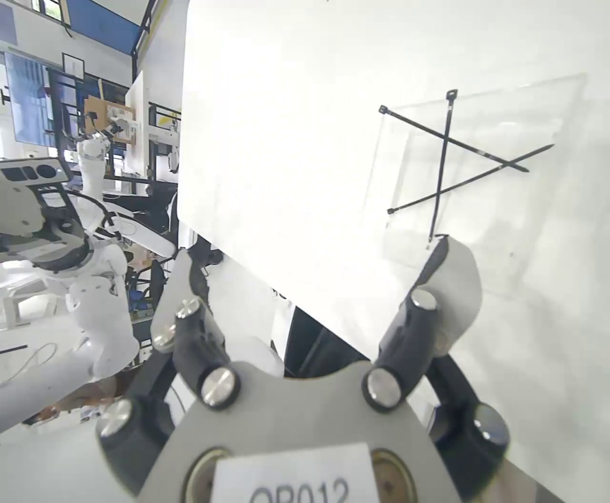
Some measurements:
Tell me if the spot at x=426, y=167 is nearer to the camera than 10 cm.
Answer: Nope.
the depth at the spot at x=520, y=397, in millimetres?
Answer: Roughly 128 mm.
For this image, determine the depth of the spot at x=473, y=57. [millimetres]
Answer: Roughly 147 mm.
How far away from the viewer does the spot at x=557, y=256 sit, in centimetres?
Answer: Roughly 11.7 cm.
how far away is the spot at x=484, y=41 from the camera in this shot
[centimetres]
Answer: Roughly 14.2 cm.
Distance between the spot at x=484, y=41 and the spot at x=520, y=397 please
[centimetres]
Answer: Roughly 22.9 cm.
